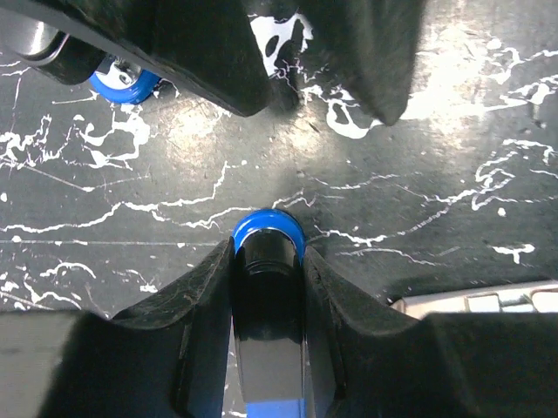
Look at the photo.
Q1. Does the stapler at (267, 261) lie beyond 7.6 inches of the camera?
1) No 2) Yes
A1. 1) No

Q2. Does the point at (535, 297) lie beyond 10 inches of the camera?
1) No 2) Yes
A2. 1) No

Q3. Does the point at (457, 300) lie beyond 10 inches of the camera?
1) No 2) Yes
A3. 1) No

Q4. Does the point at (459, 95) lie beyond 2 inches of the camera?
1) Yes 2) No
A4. 1) Yes

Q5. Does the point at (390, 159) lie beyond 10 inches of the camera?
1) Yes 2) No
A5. 2) No

